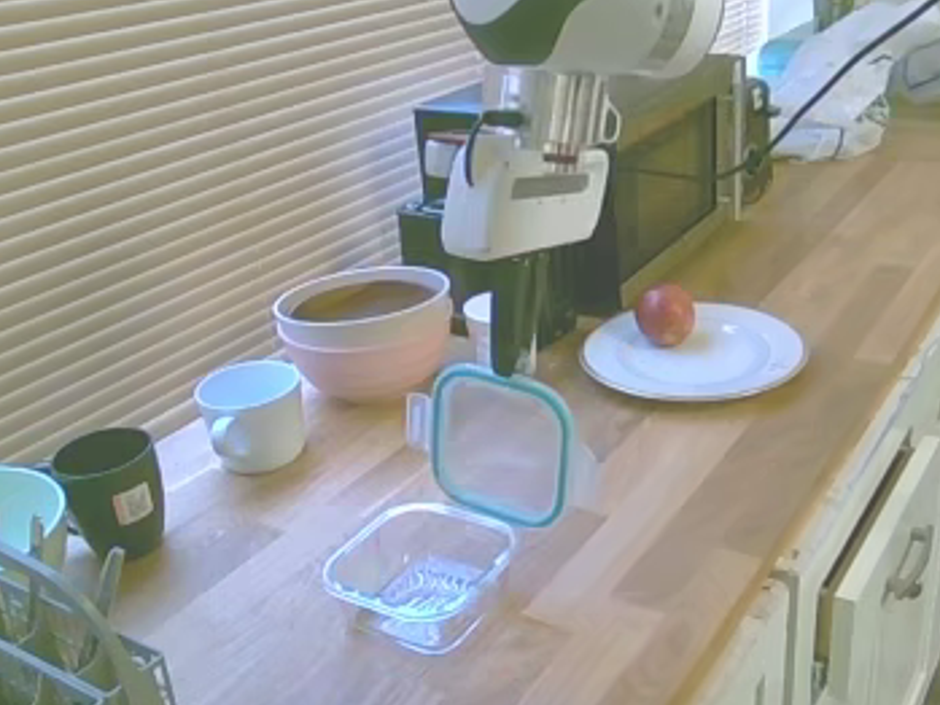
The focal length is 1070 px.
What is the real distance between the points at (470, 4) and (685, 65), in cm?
15.1
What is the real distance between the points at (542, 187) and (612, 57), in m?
0.138
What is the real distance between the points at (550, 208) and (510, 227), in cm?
6.4
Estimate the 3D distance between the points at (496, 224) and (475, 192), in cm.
2.6
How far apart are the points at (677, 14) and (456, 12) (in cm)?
13.3
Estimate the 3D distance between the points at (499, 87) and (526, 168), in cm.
6.0
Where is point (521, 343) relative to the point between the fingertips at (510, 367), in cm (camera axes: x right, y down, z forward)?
0.9, -1.8, -2.0
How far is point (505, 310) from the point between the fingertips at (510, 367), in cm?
4.9
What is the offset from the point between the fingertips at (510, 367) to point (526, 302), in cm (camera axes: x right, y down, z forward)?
1.3, -4.8, -2.7
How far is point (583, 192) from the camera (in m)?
0.828
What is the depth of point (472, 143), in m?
0.684
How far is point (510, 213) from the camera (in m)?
0.722
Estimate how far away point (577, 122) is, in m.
0.738
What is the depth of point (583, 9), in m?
0.590
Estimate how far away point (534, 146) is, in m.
0.738
